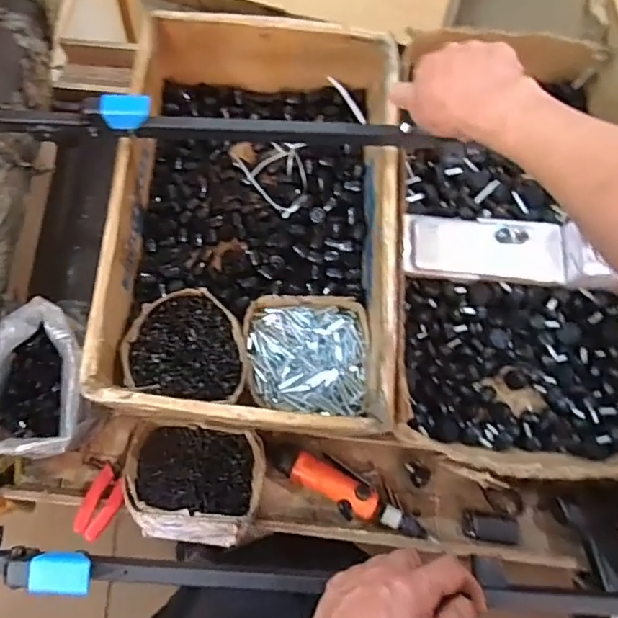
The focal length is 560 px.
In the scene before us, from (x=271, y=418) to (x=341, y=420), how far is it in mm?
74

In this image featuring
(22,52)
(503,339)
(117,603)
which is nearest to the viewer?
(22,52)

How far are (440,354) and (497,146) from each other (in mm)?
381

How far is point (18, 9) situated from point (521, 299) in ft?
2.595

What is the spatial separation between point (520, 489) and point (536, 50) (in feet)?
2.044

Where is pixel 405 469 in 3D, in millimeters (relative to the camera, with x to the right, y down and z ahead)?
(120, 215, 842)

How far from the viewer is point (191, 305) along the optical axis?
74.2 cm

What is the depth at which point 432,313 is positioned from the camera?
0.806 meters

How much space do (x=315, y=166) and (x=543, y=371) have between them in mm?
417

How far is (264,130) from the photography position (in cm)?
77.4

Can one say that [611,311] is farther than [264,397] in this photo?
Yes

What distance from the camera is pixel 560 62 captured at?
0.853 metres

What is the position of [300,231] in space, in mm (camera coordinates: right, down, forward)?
(-19, -116, 813)

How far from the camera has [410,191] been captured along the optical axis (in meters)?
0.851

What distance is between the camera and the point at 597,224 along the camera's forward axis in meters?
0.433

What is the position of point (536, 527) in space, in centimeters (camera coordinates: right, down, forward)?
(29.2, 28.6, 86.3)

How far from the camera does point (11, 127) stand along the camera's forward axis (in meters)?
0.615

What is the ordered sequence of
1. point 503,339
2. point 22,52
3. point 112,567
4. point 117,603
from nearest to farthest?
point 112,567
point 22,52
point 503,339
point 117,603

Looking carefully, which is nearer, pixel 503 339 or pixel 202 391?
pixel 202 391

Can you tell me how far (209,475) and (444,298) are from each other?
1.279 ft

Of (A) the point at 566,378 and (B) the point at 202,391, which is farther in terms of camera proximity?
(A) the point at 566,378

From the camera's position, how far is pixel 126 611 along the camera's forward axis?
1241mm

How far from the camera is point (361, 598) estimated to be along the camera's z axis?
18.24 inches
